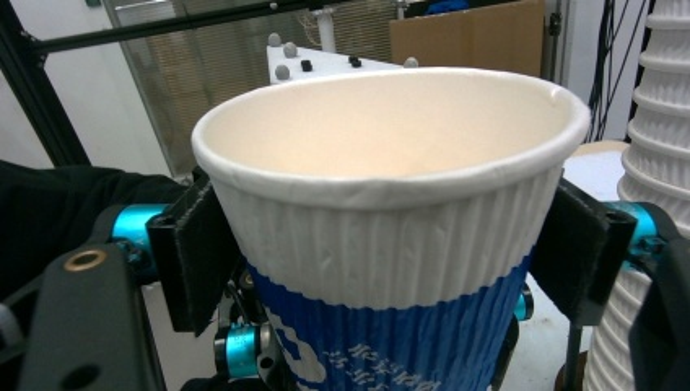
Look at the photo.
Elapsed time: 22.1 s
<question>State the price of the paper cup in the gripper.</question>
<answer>can't tell from the photo</answer>
<question>Tell me the distance from the viewpoint to the surface at (521, 61). Round it.</question>
<answer>6 feet.</answer>
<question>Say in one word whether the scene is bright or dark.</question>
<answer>bright</answer>
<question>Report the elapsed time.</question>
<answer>22.1 s</answer>
<question>Give me the depth of the surface at (417, 23). Round it.</question>
<answer>6 feet.</answer>
<question>Tell me the distance between the camera and the surface at (52, 178). Round it.</question>
<answer>1 foot.</answer>
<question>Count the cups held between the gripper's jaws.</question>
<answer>just one</answer>
